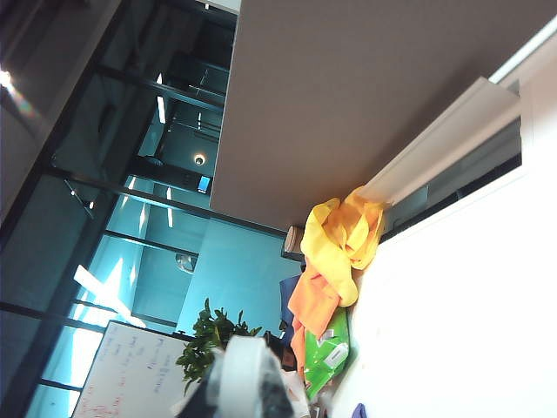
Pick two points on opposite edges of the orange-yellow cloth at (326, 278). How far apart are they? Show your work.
True size ≈ 36.5 cm
Opposite edges: (298, 364), (357, 189)
Size in pixels = √((357 − 298)² + (364 − 189)²) = 185 px
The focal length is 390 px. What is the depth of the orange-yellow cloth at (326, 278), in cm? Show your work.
Depth = focal length × true size / size in pixels = 390 × 36.5 / 185 = 76.9 cm
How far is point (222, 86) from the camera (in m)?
5.028
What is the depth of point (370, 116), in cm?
60.4
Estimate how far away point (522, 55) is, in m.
0.470
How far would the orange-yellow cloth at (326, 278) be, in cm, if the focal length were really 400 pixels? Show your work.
Depth = focal length × true size / size in pixels = 400 × 36.5 / 185 = 78.9 cm
